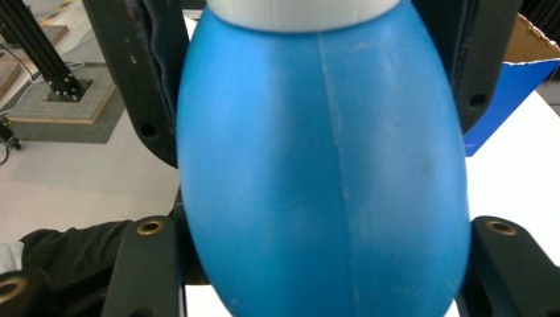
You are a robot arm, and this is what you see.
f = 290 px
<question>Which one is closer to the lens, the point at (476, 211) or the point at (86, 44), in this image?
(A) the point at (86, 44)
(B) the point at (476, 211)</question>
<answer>(B) the point at (476, 211)</answer>
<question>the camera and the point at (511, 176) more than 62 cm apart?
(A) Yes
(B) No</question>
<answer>(B) No</answer>
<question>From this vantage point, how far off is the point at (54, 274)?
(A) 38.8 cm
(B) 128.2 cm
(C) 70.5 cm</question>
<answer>(A) 38.8 cm</answer>
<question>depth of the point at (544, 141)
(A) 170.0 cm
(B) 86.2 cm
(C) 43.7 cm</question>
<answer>(C) 43.7 cm</answer>
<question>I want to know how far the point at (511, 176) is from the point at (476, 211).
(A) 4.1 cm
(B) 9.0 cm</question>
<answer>(B) 9.0 cm</answer>
